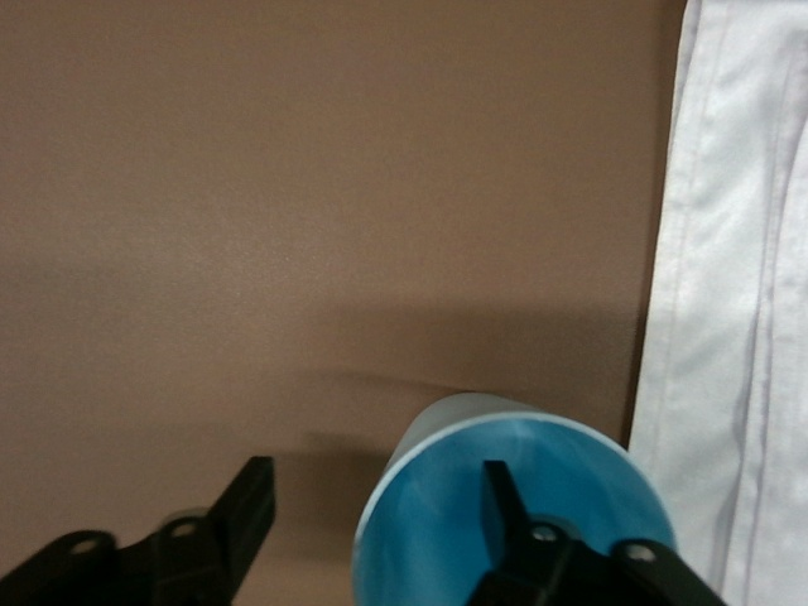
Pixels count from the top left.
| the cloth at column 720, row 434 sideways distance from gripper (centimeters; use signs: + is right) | +13.5 |
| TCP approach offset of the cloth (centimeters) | 3.0 |
